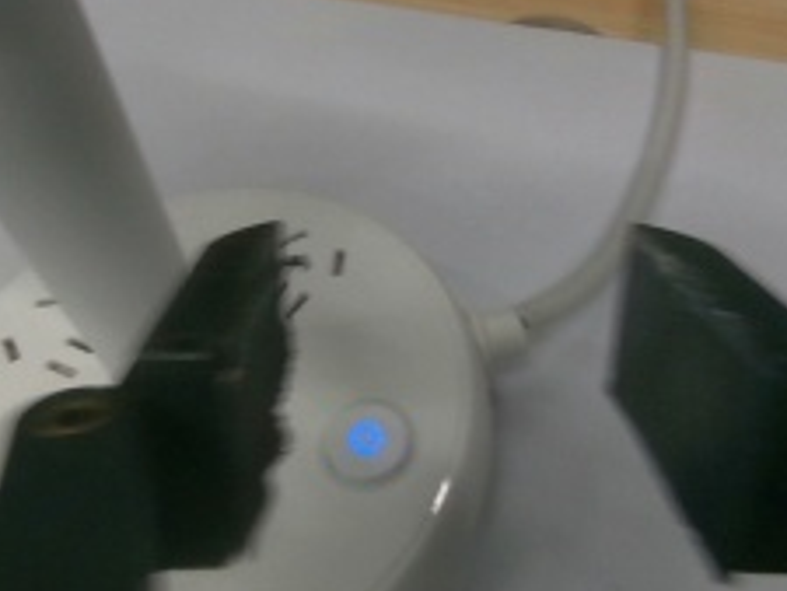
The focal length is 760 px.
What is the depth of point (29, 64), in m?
0.088
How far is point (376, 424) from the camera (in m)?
0.142
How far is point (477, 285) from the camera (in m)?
0.201
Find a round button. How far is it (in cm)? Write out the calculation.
Pixel: (365, 445)
Endpoints: (323, 442), (410, 442)
Apparent size = 410 − 323 = 87 px
Physical size ≈ 1.6 cm
Distance from the camera = focal length × physical size / apparent size = 760 × 1.6 / 87 = 14.0 cm
